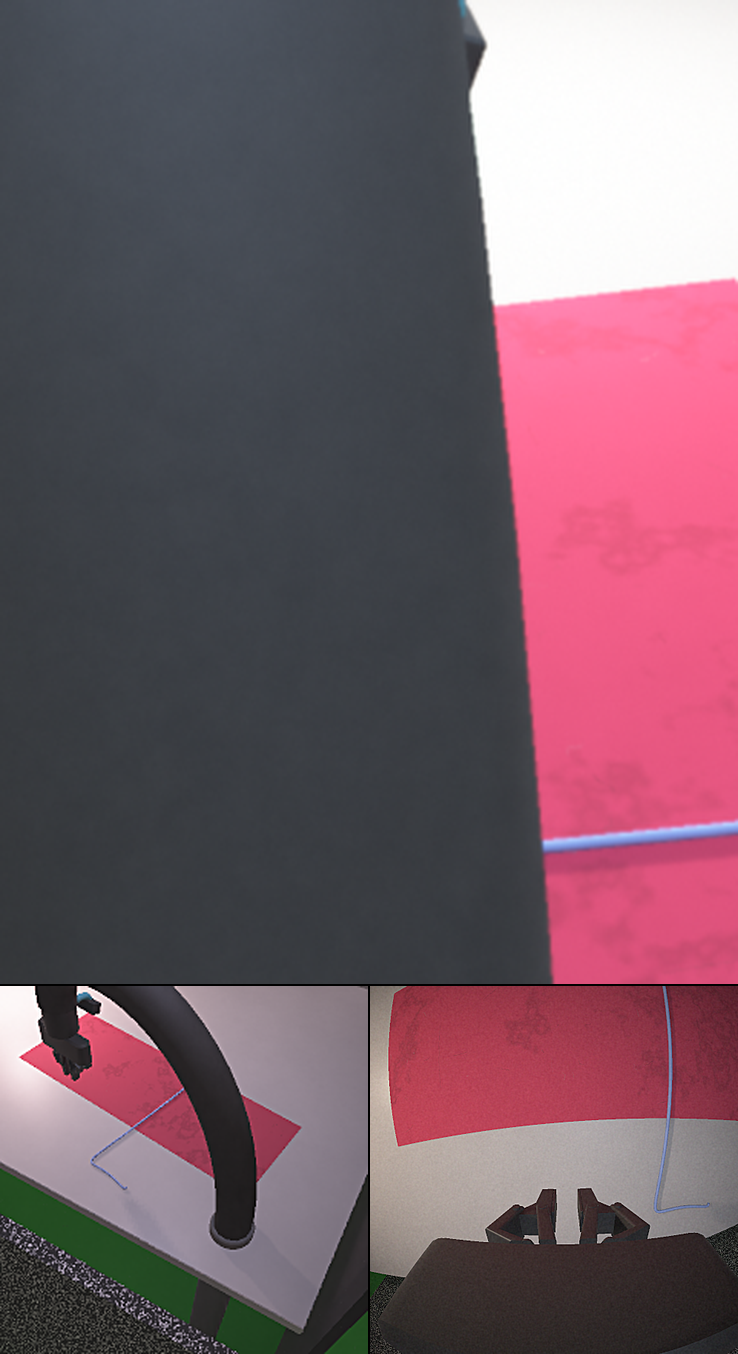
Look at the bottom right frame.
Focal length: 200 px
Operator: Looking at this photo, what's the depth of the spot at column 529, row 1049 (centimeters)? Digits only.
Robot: 20.4
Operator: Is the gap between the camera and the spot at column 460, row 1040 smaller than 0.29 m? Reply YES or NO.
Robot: YES
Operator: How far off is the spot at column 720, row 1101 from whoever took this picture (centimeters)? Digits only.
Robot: 21.0
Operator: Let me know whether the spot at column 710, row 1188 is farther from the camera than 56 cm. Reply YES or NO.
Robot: NO
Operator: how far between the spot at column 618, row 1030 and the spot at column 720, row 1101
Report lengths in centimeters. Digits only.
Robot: 18.0
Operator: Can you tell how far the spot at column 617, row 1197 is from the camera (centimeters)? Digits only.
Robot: 26.4
